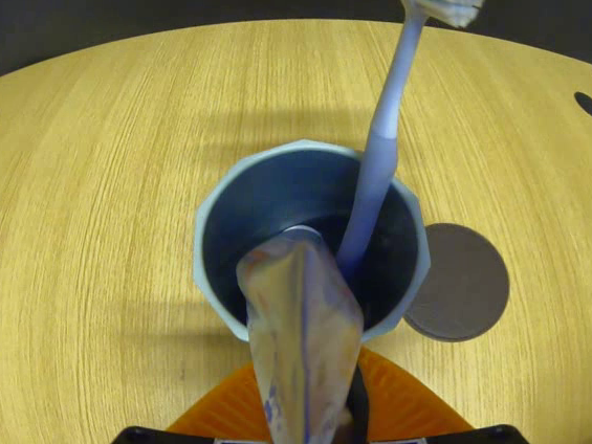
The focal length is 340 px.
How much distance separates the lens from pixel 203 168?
0.289m

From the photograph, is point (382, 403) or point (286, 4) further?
point (286, 4)

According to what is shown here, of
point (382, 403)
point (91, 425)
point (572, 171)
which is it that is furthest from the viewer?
point (572, 171)

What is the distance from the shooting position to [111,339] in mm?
224

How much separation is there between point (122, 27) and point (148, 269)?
0.380 meters

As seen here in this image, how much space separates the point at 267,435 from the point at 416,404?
0.155 feet

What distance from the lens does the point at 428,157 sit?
0.933ft

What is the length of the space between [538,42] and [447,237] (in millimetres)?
424

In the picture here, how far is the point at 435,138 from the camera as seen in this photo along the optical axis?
11.55 inches

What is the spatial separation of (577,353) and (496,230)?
0.528 feet

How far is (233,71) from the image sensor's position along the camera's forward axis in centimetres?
34.2

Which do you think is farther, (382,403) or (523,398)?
(523,398)

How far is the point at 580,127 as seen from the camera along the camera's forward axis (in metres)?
0.316

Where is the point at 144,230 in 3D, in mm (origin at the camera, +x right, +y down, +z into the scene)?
(-129, 9, 264)

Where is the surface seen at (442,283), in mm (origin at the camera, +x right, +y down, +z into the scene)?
(112, 54, 237)

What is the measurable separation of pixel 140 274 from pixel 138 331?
0.170 ft

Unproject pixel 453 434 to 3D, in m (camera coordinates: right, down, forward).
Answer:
(0.040, 0.064, 0.064)

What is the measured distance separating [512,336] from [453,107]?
265mm

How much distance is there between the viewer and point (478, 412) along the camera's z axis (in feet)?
0.628

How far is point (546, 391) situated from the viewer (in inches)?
7.51

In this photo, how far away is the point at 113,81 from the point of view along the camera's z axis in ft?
1.136

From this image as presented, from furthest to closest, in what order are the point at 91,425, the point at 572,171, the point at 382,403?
the point at 572,171 > the point at 91,425 > the point at 382,403
